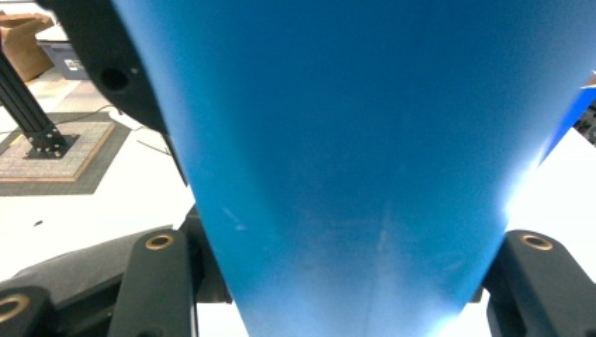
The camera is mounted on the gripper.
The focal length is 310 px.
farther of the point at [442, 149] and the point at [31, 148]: point at [31, 148]
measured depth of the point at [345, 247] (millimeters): 54
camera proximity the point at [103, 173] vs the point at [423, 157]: point at [423, 157]
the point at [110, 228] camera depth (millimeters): 1118
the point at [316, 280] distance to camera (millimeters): 61
